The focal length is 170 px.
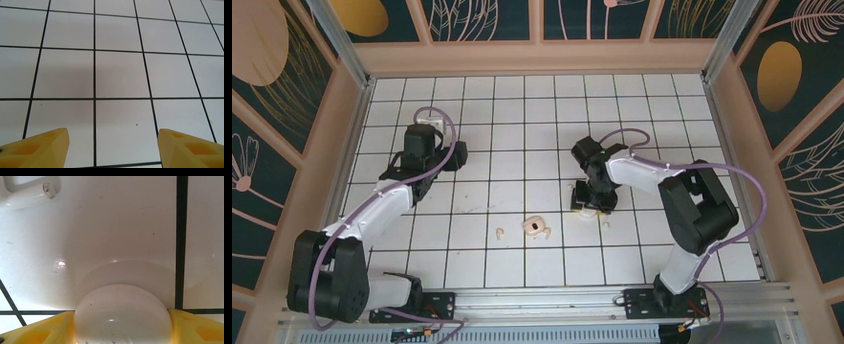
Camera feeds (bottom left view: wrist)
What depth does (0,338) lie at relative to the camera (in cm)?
6.6

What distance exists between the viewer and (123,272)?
8.2cm

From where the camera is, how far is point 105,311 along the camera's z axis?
0.250ft

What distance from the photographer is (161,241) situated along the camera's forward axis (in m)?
0.071

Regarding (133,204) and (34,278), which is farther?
(34,278)

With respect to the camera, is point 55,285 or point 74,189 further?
point 55,285

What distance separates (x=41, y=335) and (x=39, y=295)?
0.032m

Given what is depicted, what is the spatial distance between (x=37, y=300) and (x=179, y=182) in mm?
96

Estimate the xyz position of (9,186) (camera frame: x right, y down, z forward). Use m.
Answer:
(-0.042, -0.030, 0.070)

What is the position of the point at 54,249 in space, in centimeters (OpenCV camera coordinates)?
(-2.8, -0.5, 8.2)

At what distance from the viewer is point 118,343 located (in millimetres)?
80

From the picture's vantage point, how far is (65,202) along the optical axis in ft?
0.227

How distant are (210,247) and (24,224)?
8.3 centimetres

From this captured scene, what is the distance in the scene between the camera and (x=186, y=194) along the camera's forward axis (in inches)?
2.38

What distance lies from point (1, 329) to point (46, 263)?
3.00 inches

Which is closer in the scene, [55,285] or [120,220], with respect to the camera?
[120,220]

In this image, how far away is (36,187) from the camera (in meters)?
0.065

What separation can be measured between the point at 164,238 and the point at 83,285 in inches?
1.88

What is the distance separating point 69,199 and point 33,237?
27mm

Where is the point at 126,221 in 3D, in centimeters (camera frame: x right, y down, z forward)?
(0.6, -1.6, 6.9)

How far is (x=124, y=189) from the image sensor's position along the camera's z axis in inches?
2.48
